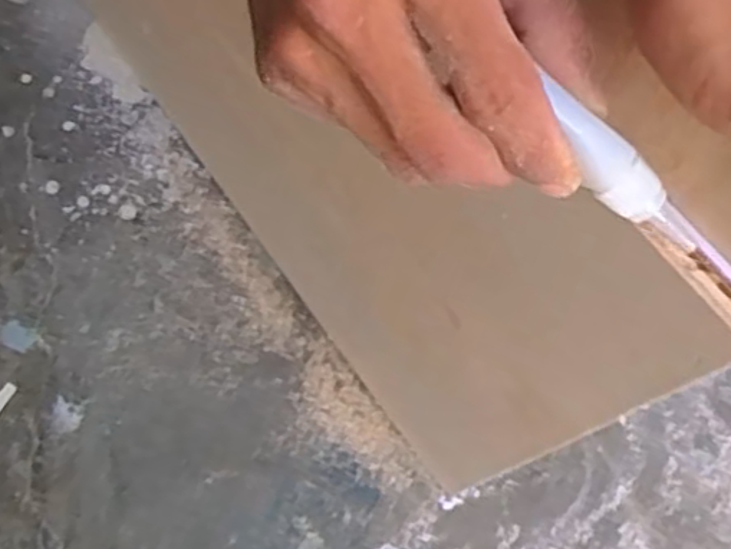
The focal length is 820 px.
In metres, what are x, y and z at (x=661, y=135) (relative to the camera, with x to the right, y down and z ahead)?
(0.089, -0.042, 0.254)

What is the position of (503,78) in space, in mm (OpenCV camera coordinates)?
(34, -49, 204)

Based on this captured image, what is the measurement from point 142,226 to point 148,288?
7.5 centimetres

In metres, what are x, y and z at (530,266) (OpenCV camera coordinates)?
(0.067, -0.004, 0.350)

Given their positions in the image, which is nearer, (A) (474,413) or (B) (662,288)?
(B) (662,288)

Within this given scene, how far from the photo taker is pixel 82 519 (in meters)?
0.79

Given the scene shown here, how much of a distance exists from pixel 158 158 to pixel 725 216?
0.78 metres

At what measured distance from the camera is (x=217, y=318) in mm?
874

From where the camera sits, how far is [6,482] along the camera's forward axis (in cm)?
79.2

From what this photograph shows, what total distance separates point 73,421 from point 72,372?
0.161 feet

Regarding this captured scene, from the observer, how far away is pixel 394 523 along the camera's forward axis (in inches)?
32.40

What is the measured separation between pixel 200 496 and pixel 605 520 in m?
0.39

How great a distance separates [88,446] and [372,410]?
285 mm

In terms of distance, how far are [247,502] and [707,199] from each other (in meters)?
0.65

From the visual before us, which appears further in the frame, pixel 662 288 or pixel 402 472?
pixel 402 472

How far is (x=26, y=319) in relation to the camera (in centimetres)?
84.8

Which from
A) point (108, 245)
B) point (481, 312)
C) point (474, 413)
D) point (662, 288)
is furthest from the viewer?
point (108, 245)

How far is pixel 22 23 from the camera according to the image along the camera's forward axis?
3.197 ft

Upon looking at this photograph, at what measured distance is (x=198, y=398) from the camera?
844 millimetres

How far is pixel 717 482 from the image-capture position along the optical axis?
867mm

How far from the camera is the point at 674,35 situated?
7.88 inches

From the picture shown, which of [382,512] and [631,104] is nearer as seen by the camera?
[631,104]

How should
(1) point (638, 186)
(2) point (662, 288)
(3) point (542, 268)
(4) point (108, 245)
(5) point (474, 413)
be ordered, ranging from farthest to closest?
1. (4) point (108, 245)
2. (5) point (474, 413)
3. (3) point (542, 268)
4. (2) point (662, 288)
5. (1) point (638, 186)
